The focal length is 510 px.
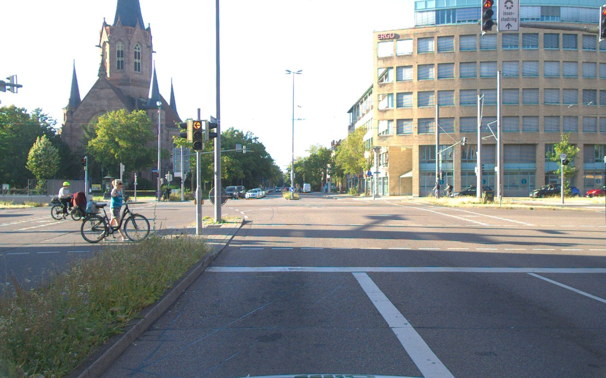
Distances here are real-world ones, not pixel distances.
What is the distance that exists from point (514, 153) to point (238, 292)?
223 feet

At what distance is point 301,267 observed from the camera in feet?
30.6

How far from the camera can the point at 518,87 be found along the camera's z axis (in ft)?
223

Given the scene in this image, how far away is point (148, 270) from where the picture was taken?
7.25 metres

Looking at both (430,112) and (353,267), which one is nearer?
(353,267)

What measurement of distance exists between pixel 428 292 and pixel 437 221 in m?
12.6

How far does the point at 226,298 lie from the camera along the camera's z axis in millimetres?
6964

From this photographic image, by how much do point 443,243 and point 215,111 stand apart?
9.73m

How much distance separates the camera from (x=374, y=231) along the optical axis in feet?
51.5

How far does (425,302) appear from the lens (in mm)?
6614

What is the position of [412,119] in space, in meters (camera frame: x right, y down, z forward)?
(14.38, -8.73, 70.19)

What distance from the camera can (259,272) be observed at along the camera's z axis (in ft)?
29.1

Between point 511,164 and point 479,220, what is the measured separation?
53218mm

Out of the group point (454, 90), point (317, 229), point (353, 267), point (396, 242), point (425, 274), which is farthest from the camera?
point (454, 90)

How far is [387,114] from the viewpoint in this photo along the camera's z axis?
71.3 metres

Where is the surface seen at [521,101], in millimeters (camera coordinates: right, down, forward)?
(28597, -10770, 68131)

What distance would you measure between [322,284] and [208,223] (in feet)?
36.6

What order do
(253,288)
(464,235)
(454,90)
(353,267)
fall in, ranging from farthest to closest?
(454,90), (464,235), (353,267), (253,288)

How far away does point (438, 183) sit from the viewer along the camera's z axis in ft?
199

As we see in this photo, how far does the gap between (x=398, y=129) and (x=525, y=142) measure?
55.3ft

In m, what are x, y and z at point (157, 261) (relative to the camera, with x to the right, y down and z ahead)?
(-2.00, 0.96, 6.77)

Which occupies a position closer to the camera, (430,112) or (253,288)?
(253,288)
